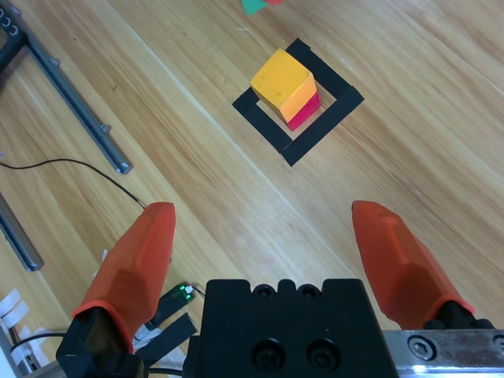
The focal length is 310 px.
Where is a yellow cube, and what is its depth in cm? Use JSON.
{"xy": [283, 80], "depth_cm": 26.0}
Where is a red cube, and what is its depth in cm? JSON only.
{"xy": [305, 111], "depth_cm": 30.7}
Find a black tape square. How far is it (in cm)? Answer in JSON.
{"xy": [346, 98], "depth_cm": 32.2}
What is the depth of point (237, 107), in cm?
35.5
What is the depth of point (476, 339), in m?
0.074
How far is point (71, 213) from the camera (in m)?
0.409
